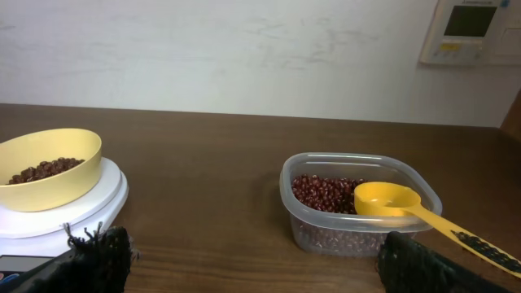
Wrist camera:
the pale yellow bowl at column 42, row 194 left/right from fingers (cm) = 22 left
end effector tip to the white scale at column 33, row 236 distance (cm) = 29
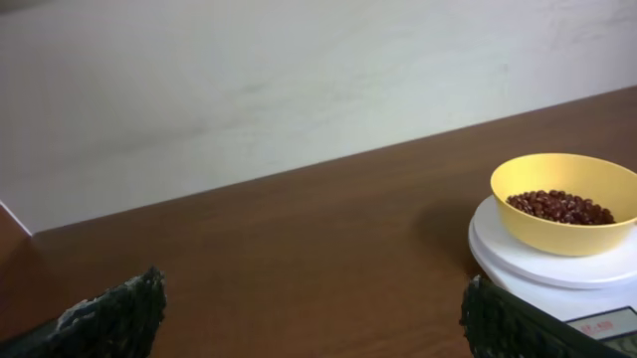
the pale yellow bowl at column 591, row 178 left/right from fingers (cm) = 27 right
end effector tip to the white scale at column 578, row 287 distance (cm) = 29
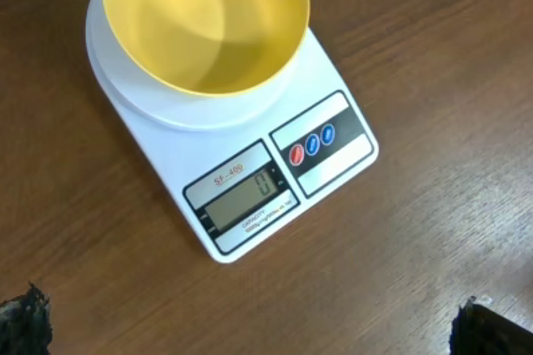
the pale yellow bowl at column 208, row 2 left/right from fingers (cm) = 3 left
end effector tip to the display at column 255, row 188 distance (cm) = 21
